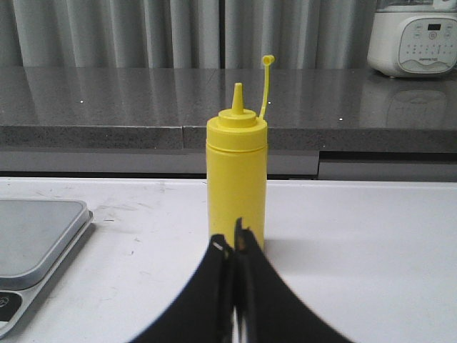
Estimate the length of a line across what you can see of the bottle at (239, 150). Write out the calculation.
Physical size ≈ 6.0 cm
Opposite edges: (206, 149), (267, 152)
Apparent size = √((267 - 206)² + (152 - 149)²) = 61 px
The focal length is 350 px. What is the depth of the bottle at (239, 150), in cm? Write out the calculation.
Depth = focal length · physical size / apparent size = 350 · 6.0 / 61 = 34.4 cm
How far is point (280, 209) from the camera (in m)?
0.508
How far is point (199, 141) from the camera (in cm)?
57.6
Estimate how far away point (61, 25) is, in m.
1.150
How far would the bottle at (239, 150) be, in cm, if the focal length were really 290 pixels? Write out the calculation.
Depth = focal length · physical size / apparent size = 290 · 6.0 / 61 = 28.5 cm
